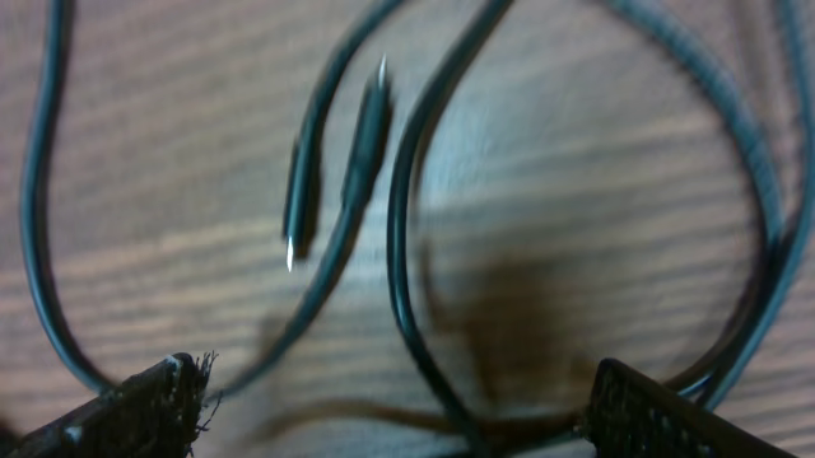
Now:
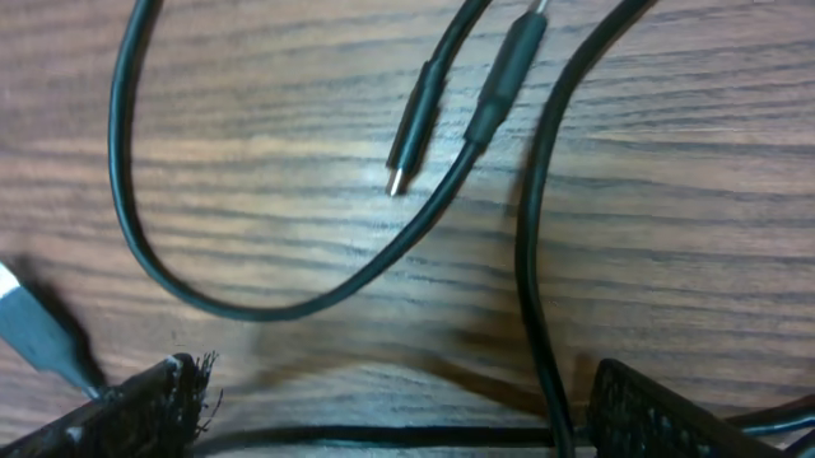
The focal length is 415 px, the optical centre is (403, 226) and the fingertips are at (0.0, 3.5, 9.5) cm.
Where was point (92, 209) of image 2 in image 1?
[25, 336]
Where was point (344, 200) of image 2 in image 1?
[255, 276]
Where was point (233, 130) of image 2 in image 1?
[142, 234]
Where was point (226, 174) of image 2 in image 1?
[144, 277]
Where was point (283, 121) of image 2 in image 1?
[185, 217]
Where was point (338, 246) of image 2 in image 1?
[258, 319]
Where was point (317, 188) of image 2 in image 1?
[230, 271]
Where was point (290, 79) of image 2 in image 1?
[184, 178]
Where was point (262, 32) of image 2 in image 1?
[151, 142]
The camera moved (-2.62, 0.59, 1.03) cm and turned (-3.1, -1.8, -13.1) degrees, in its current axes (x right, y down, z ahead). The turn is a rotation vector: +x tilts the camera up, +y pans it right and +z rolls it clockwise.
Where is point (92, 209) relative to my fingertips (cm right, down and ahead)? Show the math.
Match in image 1: (25, 336)
Lens distortion: small
Without the rotation = (25, 336) rotated by (3.1, 1.8, 13.1) degrees = (39, 226)
Disparity in x = 39 - 92 = -53 px
Pixels from centre = 39 - 403 = -364 px
Depth = (focal length · move right - pixels from centre · move ahead) / disparity = (415 · (-2.62) - (-364) · 1.03) / (-53) = (-1087.3 - (-374.92)) / (-53) = -712.38 / (-53) = 13.4 cm
Right of the camera ≈ -10.2 cm
Down from the camera ≈ -0.6 cm
Offset = (right, down, depth) - fingertips = (-10.2, -0.6, 13.4) - (0.0, 3.5, 9.5) = (-10.2, -4.1, 3.9) cm
Between the fingers? no
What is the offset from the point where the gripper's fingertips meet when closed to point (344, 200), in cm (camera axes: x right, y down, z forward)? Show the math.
Match in image 1: (255, 276)
Lens distortion: small
Without the rotation = (255, 276) rotated by (3.1, 1.8, 13.1) degrees = (265, 220)
Disparity in x = 265 - 344 = -79 px
Pixels from centre = 265 - 403 = -138 px
Depth = (focal length · move right - pixels from centre · move ahead) / disparity = (415 · (-2.62) - (-138) · 1.03) / (-79) = (-1087.3 - (-142.14)) / (-79) = -945.16 / (-79) = 12.0 cm
Right of the camera = (x - centre x) · depth / focal length = (344 - 403) · 12.0 / 415 = -1.7 cm
Down from the camera = (y - centre y) · depth / focal length = (200 - 226) · 12.0 / 415 = -0.8 cm
Offset = (right, down, depth) - fingertips = (-1.7, -0.8, 12.0) - (0.0, 3.5, 9.5) = (-1.7, -4.3, 2.5) cm
Between the fingers? no
